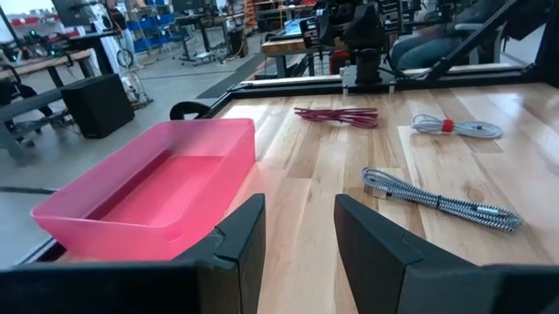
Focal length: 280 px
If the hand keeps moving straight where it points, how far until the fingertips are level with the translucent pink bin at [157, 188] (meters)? 0.29 metres
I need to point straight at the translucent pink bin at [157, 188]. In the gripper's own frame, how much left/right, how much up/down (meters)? 0.20 metres left / 0.13 metres down
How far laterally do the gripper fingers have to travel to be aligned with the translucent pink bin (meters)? 0.20 metres left
